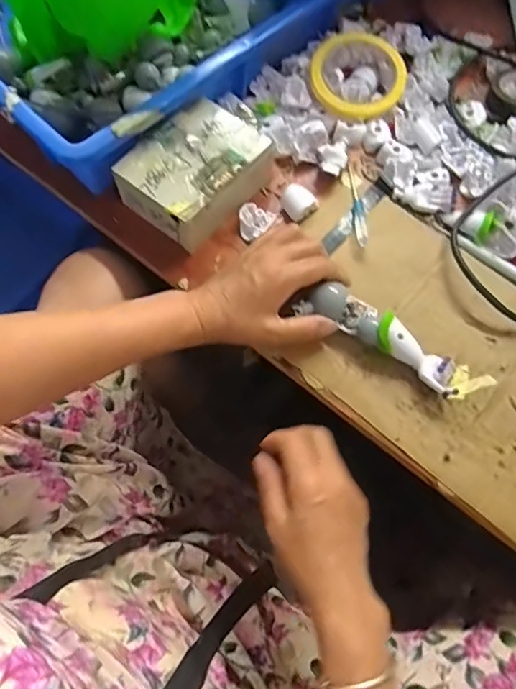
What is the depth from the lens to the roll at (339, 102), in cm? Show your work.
Opposite edges: (308, 76), (407, 76)
Physical span across the view ~ 10.2 cm
Apparent span = 407 - 308 = 99 px
Focal length ~ 520 px
Depth = focal length * physical span / apparent span = 520 * 10.2 / 99 = 53.6 cm
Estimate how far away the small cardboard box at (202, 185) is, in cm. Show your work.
Opposite edges: (145, 219), (251, 122)
Physical span across the view ~ 13.6 cm
Apparent span = sqrt((251 - 145)**2 + (219 - 122)**2) = 144 px
Depth = focal length * physical span / apparent span = 520 * 13.6 / 144 = 49.1 cm
